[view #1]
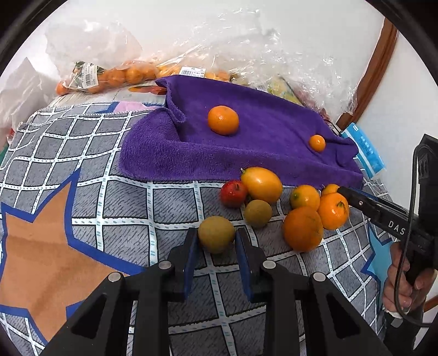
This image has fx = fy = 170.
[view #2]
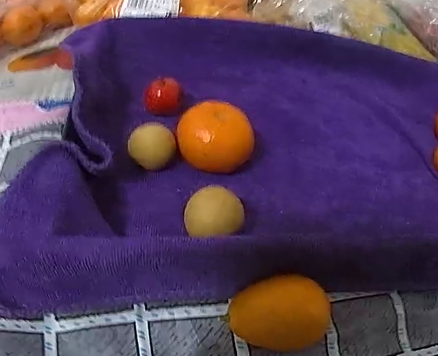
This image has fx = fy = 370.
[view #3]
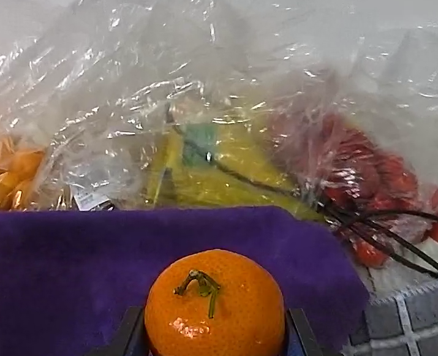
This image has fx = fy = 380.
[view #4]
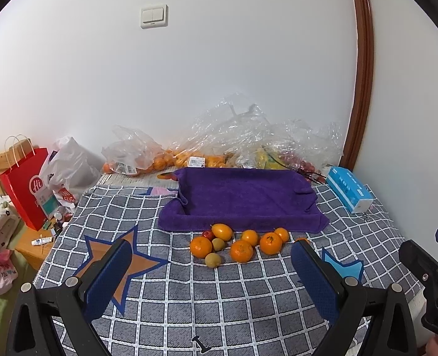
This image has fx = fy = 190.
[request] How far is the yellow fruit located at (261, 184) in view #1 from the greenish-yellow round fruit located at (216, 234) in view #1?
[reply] about 6.4 cm
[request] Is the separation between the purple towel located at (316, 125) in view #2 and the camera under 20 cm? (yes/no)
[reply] no
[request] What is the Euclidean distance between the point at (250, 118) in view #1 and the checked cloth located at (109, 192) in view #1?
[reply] about 23.7 cm
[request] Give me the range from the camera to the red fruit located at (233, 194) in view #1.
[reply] about 14.1 cm
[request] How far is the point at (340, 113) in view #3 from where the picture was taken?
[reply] about 28.3 cm
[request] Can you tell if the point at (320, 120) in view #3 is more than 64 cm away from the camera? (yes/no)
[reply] no
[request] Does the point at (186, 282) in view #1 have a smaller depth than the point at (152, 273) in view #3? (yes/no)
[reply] yes
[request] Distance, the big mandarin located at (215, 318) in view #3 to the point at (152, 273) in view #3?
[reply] about 15.3 cm
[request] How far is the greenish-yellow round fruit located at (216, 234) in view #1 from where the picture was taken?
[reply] about 10.9 cm
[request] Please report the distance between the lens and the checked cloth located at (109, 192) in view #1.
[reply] about 11.8 cm
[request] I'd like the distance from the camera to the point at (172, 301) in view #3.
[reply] about 9.9 cm
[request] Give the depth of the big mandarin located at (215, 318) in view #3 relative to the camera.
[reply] about 9.5 cm
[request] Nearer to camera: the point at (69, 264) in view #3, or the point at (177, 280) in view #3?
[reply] the point at (177, 280) in view #3
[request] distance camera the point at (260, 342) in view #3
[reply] about 9.5 cm
